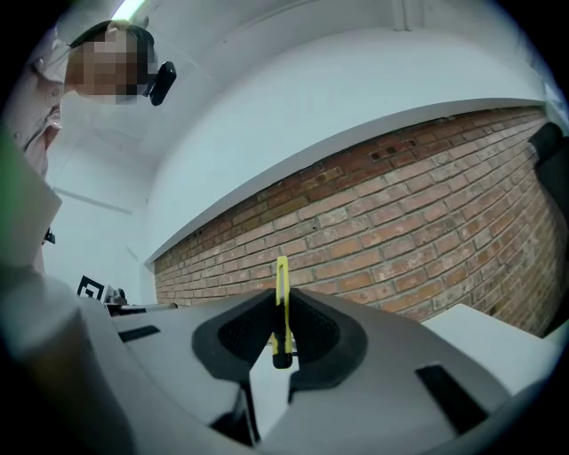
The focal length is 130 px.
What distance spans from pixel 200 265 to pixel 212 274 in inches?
5.65

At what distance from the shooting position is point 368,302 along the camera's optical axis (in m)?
0.360

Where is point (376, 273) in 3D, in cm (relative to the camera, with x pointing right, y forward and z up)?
(29.2, 37.1, -15.4)

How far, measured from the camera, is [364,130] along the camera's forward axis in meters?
0.372

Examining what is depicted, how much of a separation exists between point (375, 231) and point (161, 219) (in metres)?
1.527

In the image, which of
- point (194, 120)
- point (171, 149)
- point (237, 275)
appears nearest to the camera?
point (237, 275)

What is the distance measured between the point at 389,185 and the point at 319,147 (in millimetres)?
287

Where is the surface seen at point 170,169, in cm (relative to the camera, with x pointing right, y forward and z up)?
(-129.8, 116.5, 63.5)

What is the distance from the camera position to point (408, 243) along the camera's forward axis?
342mm

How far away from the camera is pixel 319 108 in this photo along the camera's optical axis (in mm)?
434

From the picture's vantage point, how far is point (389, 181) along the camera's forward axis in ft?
1.318

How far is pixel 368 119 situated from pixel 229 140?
689 mm

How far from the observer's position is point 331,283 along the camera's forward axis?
1.407 ft

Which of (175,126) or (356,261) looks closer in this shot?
(356,261)

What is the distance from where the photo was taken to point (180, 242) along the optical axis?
95.6 centimetres

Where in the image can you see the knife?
(281, 306)

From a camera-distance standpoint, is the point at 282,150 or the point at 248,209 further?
the point at 248,209

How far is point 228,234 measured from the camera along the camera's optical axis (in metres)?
0.700
